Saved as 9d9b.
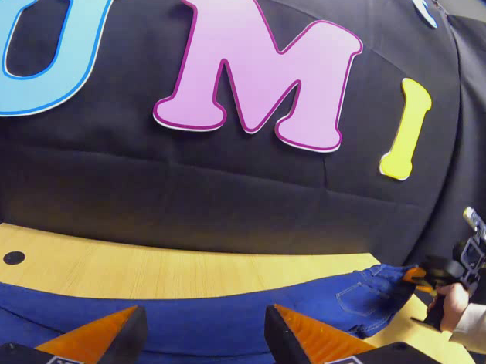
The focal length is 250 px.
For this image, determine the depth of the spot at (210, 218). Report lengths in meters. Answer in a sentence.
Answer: The depth is 0.505 m.
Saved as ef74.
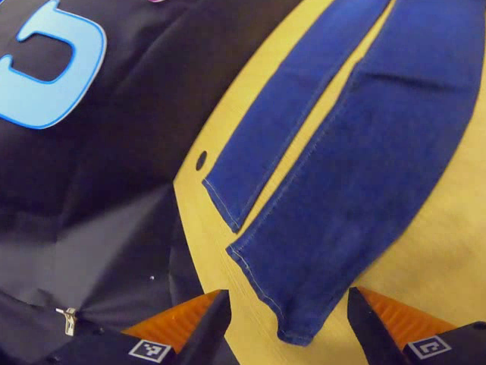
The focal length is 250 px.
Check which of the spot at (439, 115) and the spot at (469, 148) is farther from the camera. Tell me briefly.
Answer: Looks like the spot at (439, 115).
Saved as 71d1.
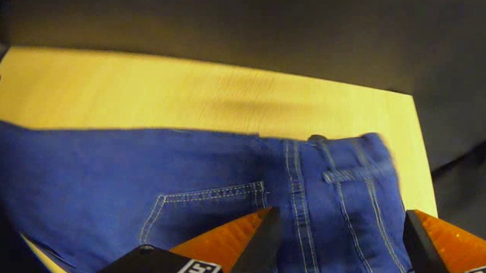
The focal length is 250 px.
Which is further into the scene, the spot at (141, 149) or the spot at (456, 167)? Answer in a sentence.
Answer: I'd go with the spot at (456, 167).
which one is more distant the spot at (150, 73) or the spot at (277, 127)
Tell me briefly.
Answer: the spot at (150, 73)
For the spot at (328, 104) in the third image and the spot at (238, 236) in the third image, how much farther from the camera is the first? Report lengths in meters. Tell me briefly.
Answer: 0.187 m farther.
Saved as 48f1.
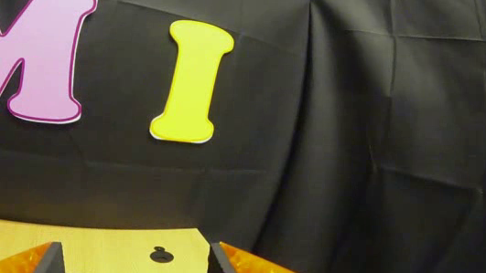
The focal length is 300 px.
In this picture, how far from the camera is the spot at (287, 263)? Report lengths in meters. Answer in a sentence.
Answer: Its depth is about 0.843 m.
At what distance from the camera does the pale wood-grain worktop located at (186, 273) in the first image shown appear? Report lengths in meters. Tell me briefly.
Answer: Around 0.479 m.
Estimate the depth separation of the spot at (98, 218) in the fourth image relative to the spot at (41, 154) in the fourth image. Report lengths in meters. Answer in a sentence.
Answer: The spot at (98, 218) in the fourth image sits 0.128 m further back.
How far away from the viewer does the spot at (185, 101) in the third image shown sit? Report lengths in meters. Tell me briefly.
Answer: Somewhere near 0.326 m.
